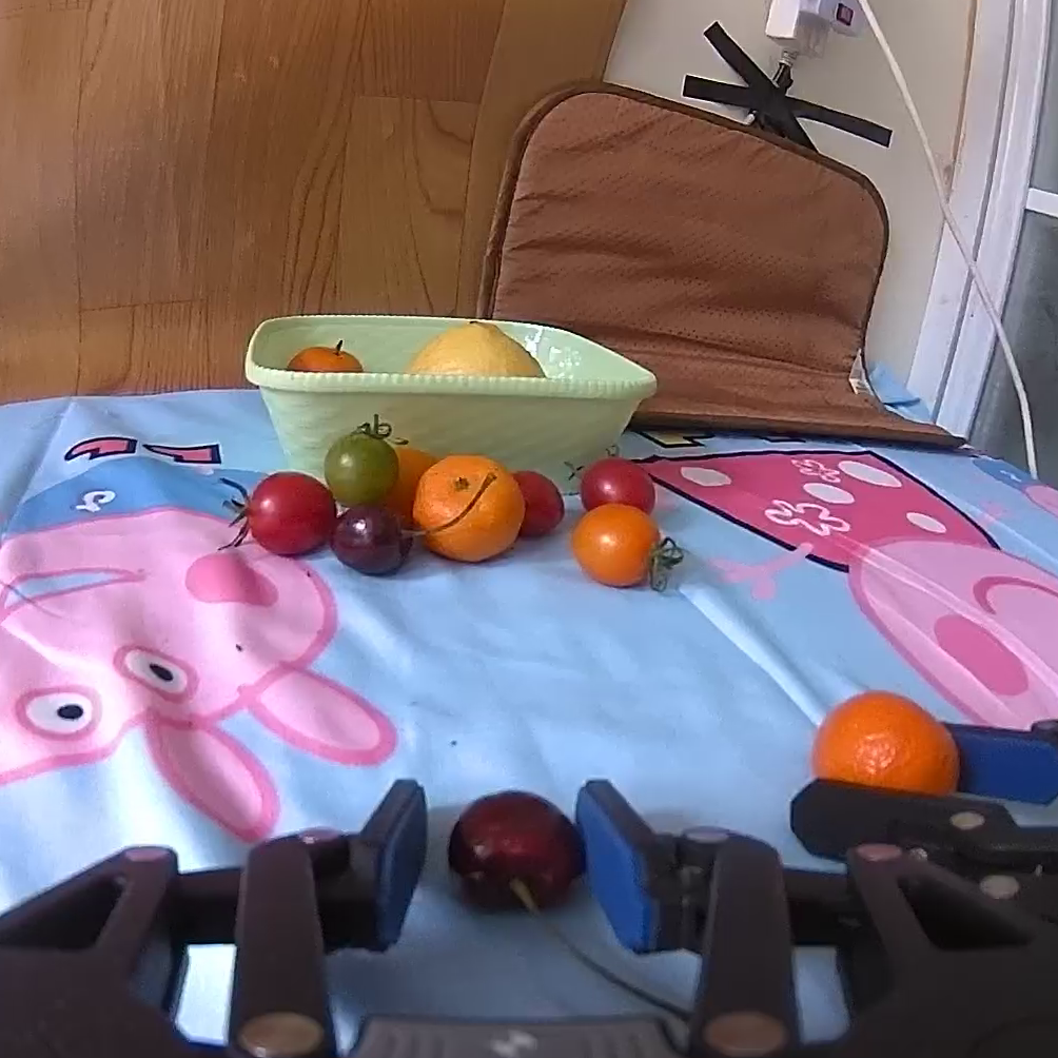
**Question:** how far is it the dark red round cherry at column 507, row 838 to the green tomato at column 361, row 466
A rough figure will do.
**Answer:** approximately 15 centimeters

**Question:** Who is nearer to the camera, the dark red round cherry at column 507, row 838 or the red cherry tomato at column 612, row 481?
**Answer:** the dark red round cherry

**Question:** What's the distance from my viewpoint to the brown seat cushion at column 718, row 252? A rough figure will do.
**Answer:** approximately 55 centimeters

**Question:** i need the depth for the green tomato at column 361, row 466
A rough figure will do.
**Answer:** approximately 25 centimeters

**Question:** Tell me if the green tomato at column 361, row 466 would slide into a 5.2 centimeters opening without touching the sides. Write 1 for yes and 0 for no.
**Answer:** 1

